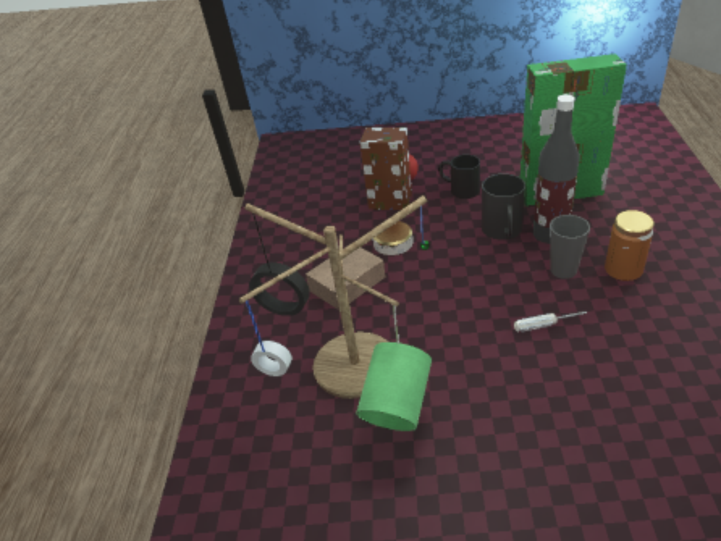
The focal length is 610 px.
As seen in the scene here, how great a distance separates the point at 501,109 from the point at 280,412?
1117mm

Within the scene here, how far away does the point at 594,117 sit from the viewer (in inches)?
49.34

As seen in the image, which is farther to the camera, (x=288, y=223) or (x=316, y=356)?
(x=316, y=356)

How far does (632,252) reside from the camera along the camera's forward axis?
1.100 metres

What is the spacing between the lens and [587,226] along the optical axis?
1127mm

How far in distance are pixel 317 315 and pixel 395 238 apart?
9.50 inches

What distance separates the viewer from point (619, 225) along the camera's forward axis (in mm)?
1093

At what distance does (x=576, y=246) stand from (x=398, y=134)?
0.459 m

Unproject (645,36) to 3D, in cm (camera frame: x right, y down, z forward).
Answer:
(74.3, -61.0, 158.0)

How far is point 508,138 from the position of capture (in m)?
1.624

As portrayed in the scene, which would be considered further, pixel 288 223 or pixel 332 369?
pixel 332 369

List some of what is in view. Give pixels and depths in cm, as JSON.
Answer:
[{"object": "jar", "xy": [629, 246], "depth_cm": 109.4}, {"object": "box", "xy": [387, 168], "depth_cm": 135.8}, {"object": "bottle", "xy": [556, 171], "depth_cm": 115.8}]

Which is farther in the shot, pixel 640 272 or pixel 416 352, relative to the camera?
pixel 640 272

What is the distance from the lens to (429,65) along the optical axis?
5.412ft

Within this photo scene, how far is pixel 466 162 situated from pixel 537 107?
0.248 m

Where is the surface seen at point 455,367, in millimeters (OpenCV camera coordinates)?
(163, 168, 1039)

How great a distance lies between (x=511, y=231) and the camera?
1238 mm

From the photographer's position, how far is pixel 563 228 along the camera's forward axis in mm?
1170
